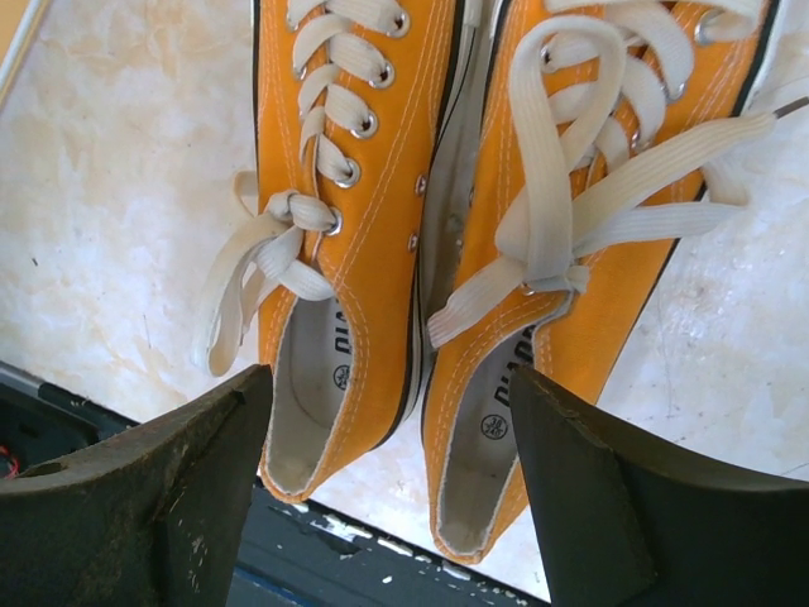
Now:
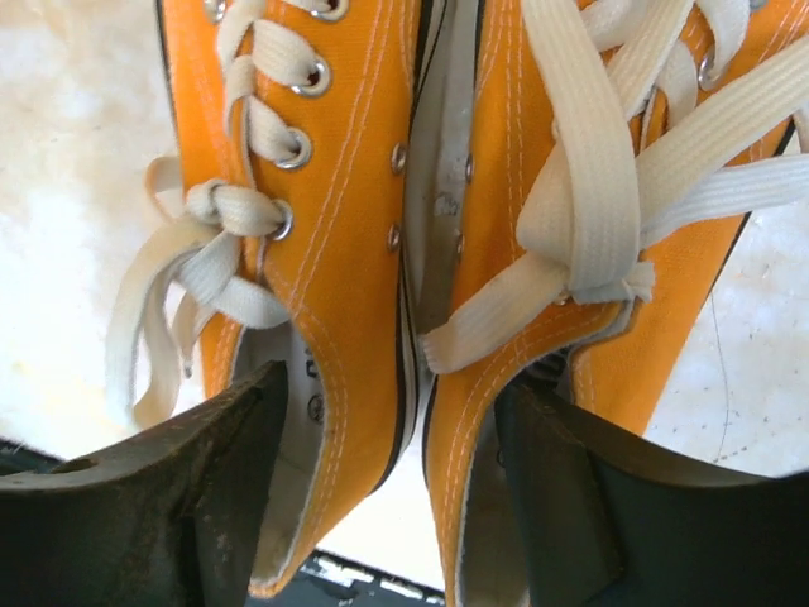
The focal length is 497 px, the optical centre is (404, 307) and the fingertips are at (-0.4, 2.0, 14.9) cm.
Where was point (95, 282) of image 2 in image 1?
[168, 266]
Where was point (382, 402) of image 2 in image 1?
[394, 365]
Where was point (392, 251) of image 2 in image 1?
[411, 251]
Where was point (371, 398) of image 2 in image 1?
[386, 359]
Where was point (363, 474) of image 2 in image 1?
[374, 424]
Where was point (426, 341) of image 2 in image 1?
[430, 322]
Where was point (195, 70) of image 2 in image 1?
[278, 111]
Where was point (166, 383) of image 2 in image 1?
[230, 342]
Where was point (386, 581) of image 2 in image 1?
[382, 538]
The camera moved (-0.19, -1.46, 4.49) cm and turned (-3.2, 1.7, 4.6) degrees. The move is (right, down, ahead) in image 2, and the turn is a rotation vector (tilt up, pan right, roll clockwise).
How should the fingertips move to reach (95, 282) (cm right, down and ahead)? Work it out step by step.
In image 1: (168, 266)
Lens distortion: small
Corrected for the turn = (168, 266) rotated by (3.2, -1.7, -4.6) degrees = (145, 257)
Shift in x = 145 - 95 = 50 px
Pixels from centre = 145 - 404 = -259 px
Depth = (focal length * move right - pixels from centre * move ahead) / shift = (497 * (-0.19) - (-259) * 4.49) / 50 = (-94.43 - (-1162.91)) / 50 = 1068.48 / 50 = 21.4 cm
Right of the camera ≈ -13.5 cm
Down from the camera ≈ -1.1 cm
Offset = (right, down, depth) - fingertips = (-13.5, -1.1, 21.4) - (-0.4, 2.0, 14.9) = (-13.1, -3.1, 6.5) cm
Is that point where the fingertips would close? no
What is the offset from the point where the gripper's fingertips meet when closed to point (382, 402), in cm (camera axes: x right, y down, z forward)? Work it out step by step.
In image 1: (394, 365)
Lens distortion: small
Corrected for the turn = (394, 365) rotated by (3.2, -1.7, -4.6) degrees = (383, 338)
Shift in y = 338 - 402 = -64 px
Pixels from centre = 338 - 307 = 31 px
Depth = (focal length * move down - pixels from centre * move ahead) / shift = (497 * (-1.46) - 31 * 4.49) / (-64) = (-725.62 - 139.19) / (-64) = -864.81 / (-64) = 13.5 cm
Right of the camera = (x - centre x) * depth / focal length = (382 - 404) * 13.5 / 497 = -0.6 cm
Down from the camera = (y - centre y) * depth / focal length = (402 - 307) * 13.5 / 497 = 2.6 cm
Offset = (right, down, depth) - fingertips = (-0.6, 2.6, 13.5) - (-0.4, 2.0, 14.9) = (-0.2, 0.6, -1.4) cm
Is that point where the fingertips would close? yes
